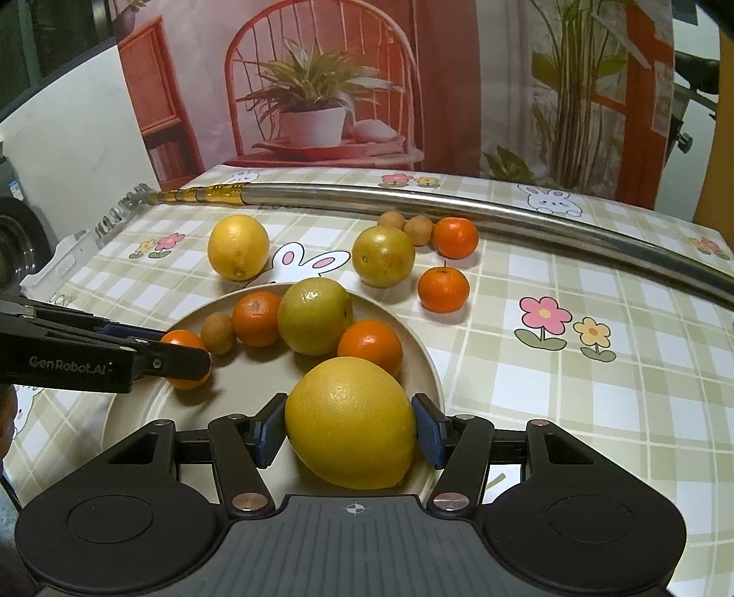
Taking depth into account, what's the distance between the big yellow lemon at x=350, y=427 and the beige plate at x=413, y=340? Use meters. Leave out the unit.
0.096
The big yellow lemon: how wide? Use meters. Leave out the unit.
0.048
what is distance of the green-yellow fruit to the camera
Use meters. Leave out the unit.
0.195
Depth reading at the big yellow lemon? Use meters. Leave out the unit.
0.111
